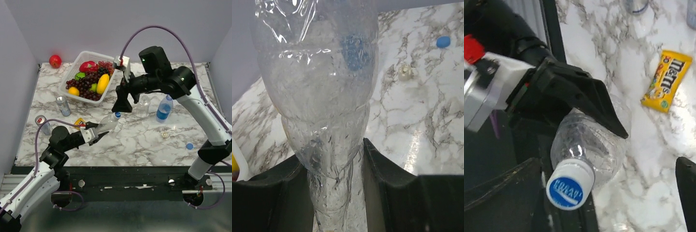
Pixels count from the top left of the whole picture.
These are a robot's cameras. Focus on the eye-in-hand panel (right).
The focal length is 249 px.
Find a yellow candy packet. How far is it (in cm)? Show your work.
Pixel: (666, 82)
Edges: (654, 109), (678, 52)
Apparent span = sqrt((678 - 654)**2 + (109 - 52)**2) = 62 px
Physical span ~ 12.8 cm
Depth = focal length * physical span / apparent span = 249 * 12.8 / 62 = 51.4 cm
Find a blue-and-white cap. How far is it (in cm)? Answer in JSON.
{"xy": [569, 188], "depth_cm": 16.8}
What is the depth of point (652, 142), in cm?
50.4
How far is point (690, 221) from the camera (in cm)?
12.0
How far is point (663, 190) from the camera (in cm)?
48.4
